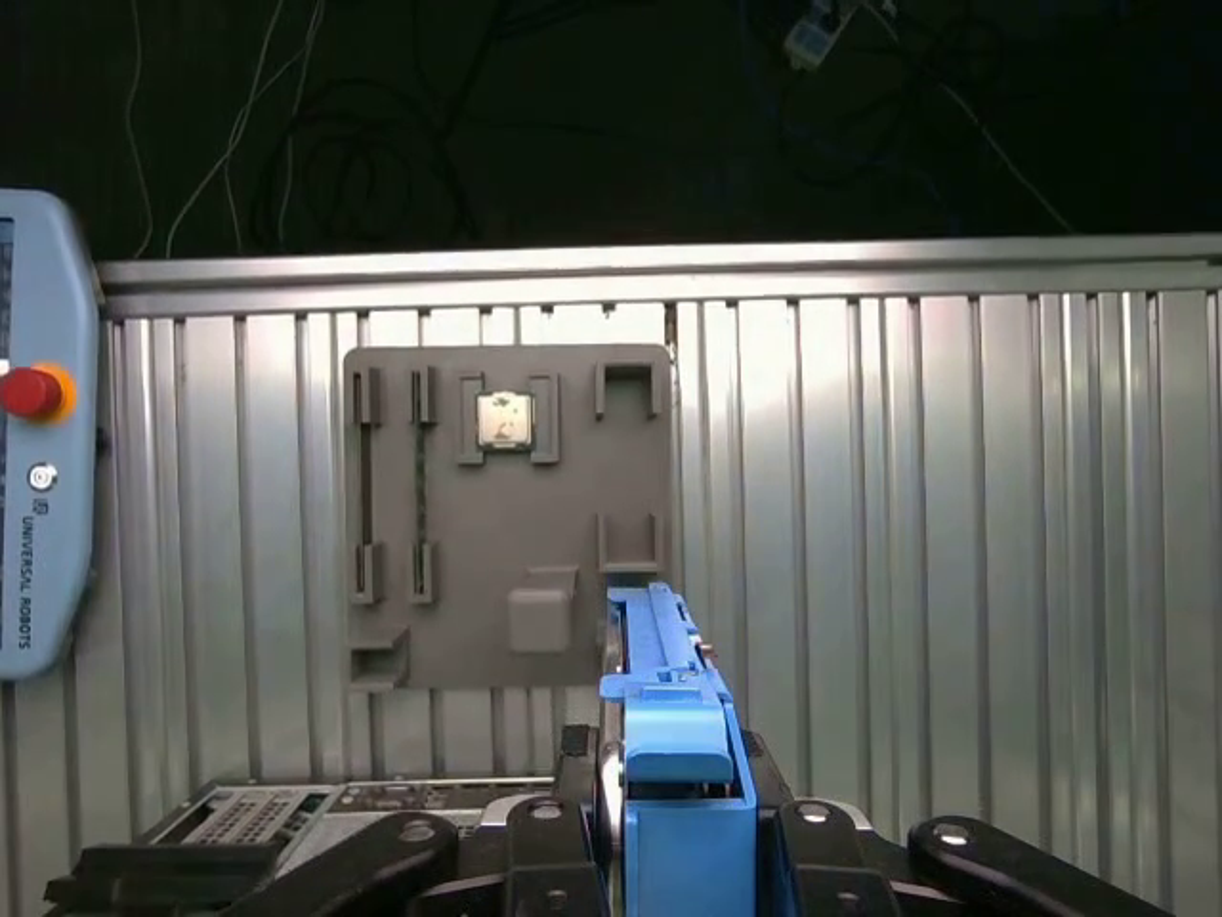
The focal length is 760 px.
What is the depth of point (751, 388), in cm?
48.8
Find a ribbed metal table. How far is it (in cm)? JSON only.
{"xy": [955, 537], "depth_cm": 49.0}
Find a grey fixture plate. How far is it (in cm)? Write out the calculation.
Location: (505, 516)
Endpoints: (506, 346), (511, 686)
Apparent size = √((511 - 506)² + (686 - 346)²) = 340 px
Physical size ≈ 21.5 cm
Distance from the camera = focal length × physical size / apparent size = 760 × 21.5 / 340 = 48.1 cm
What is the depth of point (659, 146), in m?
1.32
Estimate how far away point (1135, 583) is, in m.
0.49
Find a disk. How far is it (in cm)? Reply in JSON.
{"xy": [667, 736], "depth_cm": 11.8}
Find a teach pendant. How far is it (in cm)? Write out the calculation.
Location: (39, 440)
Endpoints: (49, 195), (49, 665)
Apparent size = 665 - 195 = 470 px
Physical size ≈ 28.3 cm
Distance from the camera = focal length × physical size / apparent size = 760 × 28.3 / 470 = 45.8 cm
